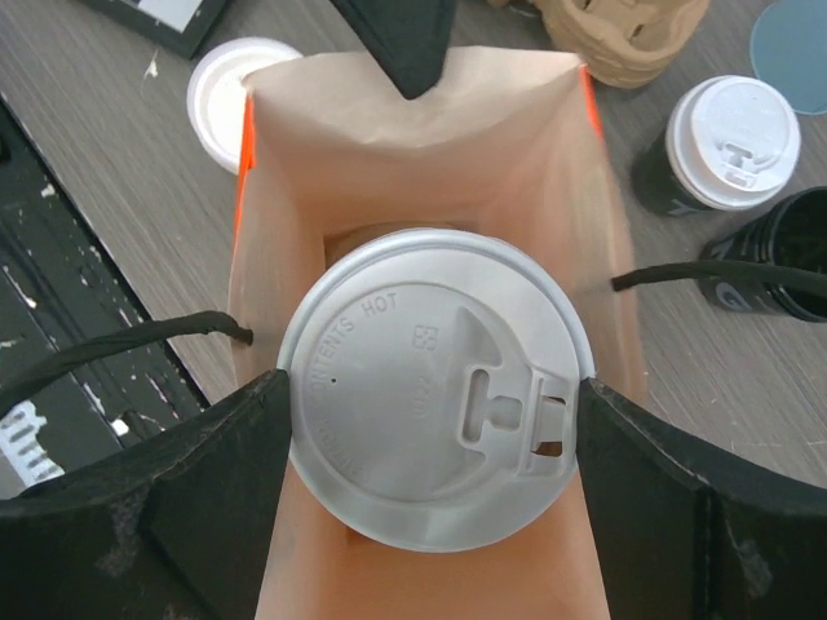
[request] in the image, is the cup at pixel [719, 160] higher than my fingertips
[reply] yes
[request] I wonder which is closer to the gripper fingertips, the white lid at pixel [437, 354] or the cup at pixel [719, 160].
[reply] white lid
